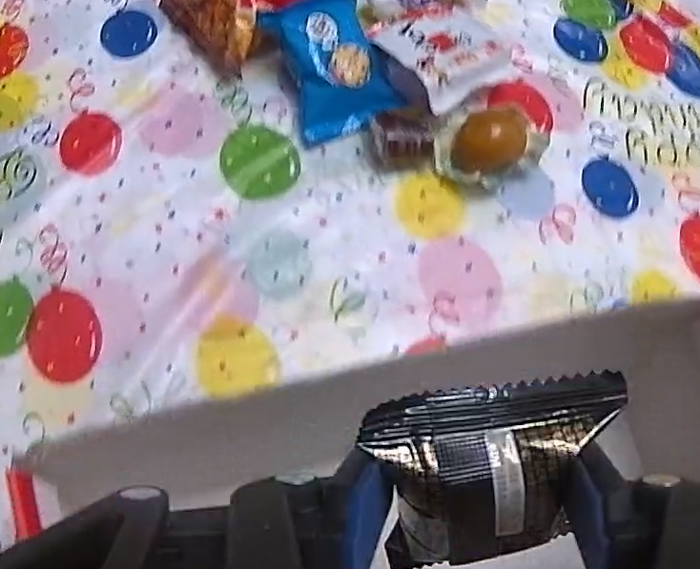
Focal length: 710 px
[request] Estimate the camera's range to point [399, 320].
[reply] roughly 36.4 cm
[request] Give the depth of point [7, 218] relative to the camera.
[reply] roughly 36.5 cm
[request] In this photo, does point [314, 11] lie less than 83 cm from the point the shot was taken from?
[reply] yes
